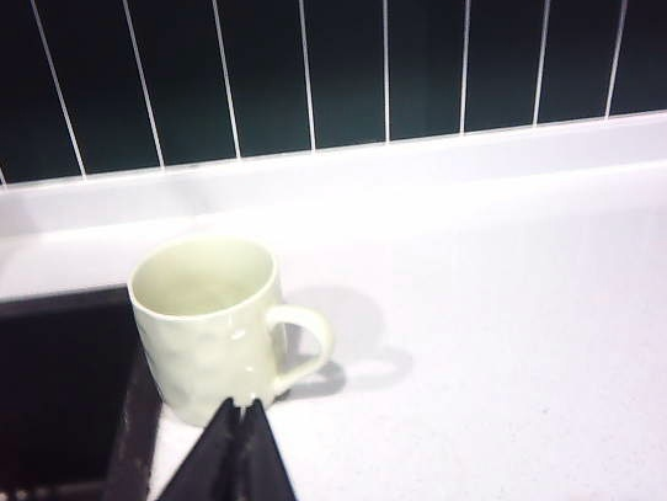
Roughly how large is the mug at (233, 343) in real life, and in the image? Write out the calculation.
True span ≈ 11.7 cm
Edges: (164, 246), (272, 398)
Span in pixels = sqrt((272 - 164)^2 + (398 - 246)^2) = 186 px
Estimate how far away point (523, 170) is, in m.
0.593
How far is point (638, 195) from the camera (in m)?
0.555
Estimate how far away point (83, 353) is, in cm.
47.4
